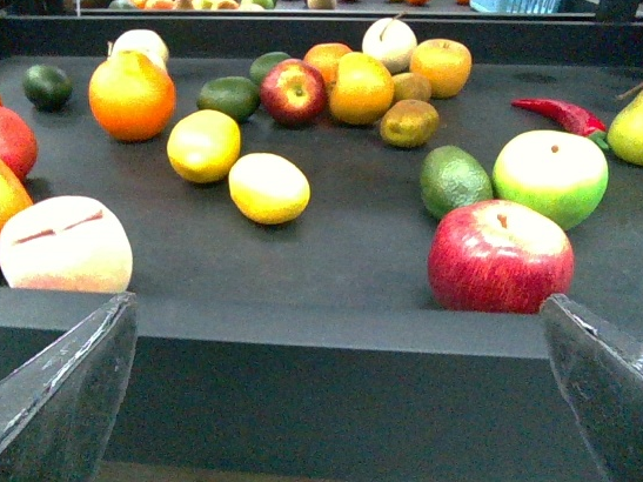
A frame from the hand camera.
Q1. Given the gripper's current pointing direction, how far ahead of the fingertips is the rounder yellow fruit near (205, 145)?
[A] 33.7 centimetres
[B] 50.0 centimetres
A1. [A]

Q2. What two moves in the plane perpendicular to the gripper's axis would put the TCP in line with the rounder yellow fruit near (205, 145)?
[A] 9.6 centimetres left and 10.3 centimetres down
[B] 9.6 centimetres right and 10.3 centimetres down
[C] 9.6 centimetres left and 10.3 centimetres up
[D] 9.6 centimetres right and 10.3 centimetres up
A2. [A]

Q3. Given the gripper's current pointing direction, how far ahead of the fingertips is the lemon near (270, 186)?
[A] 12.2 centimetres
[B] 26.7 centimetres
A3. [B]

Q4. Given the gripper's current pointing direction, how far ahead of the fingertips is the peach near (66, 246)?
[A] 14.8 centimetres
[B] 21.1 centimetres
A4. [A]

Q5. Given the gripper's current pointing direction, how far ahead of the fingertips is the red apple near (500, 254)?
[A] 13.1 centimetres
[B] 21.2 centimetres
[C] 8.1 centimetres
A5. [A]

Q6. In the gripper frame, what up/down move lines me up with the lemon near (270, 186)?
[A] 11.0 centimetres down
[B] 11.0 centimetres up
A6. [A]

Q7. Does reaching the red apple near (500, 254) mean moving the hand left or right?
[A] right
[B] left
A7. [A]

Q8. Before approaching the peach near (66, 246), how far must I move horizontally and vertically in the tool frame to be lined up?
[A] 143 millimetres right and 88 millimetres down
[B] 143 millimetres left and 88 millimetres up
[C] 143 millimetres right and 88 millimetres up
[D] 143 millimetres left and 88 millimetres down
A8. [D]

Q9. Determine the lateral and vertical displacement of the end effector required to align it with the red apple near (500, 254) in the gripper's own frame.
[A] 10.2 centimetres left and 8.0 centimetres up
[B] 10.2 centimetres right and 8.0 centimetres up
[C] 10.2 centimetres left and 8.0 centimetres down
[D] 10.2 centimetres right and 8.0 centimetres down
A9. [D]

